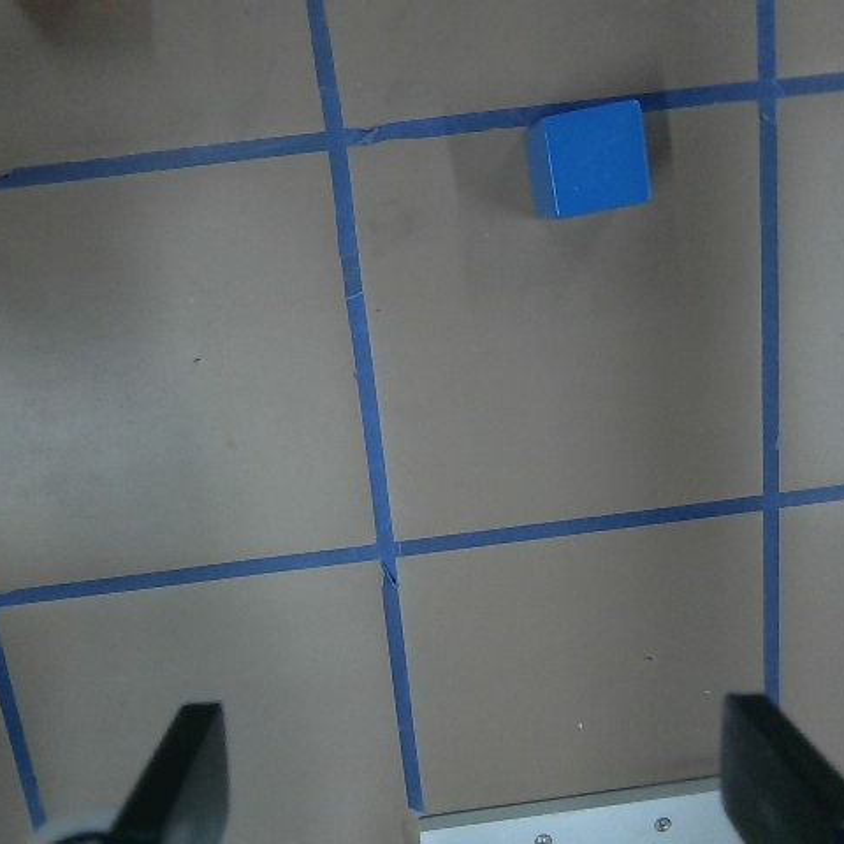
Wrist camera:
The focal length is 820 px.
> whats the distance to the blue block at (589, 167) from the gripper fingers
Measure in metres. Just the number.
0.314
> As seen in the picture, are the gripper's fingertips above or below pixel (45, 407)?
below
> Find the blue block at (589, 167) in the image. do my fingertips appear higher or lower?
lower
